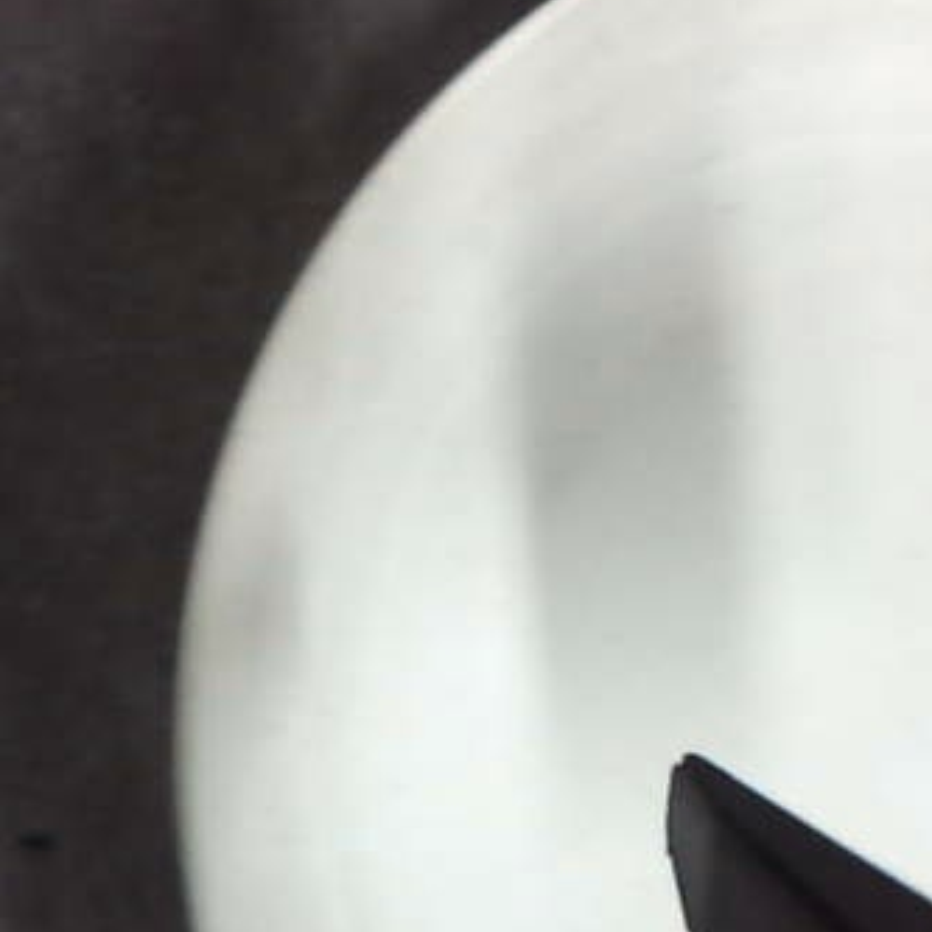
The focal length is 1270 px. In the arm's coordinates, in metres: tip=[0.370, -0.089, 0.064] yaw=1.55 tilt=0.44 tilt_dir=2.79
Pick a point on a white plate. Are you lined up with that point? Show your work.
White plate: at (715, 401)
Where the gripper would land: (286, 760)
Gap right in the image ≈ 0.059 m
Gap up in the image ≈ 0.044 m
Image right, in the arm's axes = (cos(yaw), sin(yaw)) = (cos(1.55), sin(1.55)) = (0.021, 1.000)
Image up, in the arm's axes = (-sin(yaw), cos(yaw)) = (-1.000, 0.021)
Move = gap right × image right + gap up × image up = 0.059 × (0.021, 1.000) + 0.044 × (-1.000, 0.021) = (-0.043, 0.060) m
New position = tip + move = (0.370, -0.089) + (-0.043, 0.060) = (0.327, -0.029) m
Distance to move = √((-0.043)² + 0.060²) = 0.074 m
Lined up (within 0.02 m)? 0.074 ≥ 0.02, so no
